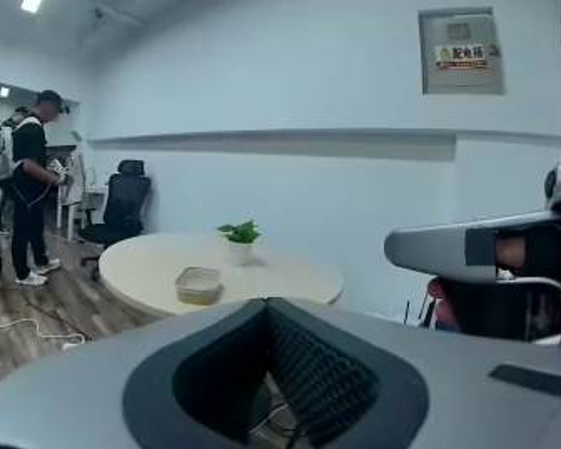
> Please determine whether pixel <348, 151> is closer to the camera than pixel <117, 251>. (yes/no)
no
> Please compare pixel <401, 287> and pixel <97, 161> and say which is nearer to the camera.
pixel <401, 287>
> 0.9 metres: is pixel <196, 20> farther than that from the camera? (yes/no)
yes
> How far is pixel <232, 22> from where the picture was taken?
1.81 metres
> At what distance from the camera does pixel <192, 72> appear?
2.08 metres
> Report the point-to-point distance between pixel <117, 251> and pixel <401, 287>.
1.63 metres
